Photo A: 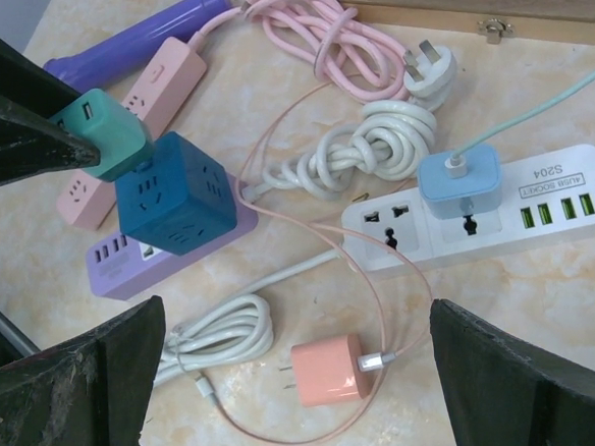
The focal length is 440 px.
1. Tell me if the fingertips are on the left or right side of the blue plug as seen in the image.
right
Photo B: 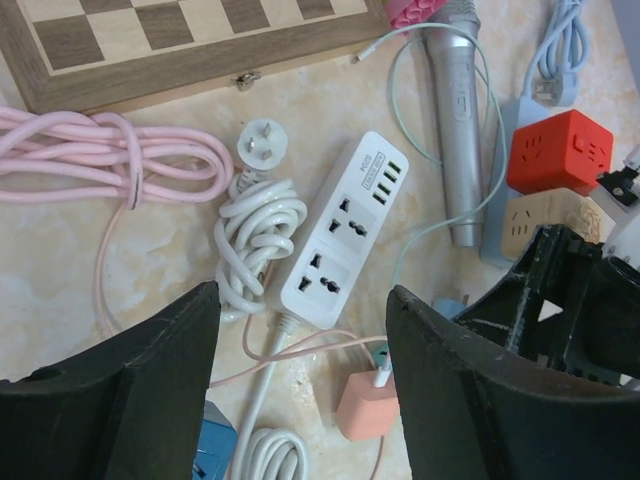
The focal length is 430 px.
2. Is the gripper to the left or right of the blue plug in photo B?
right
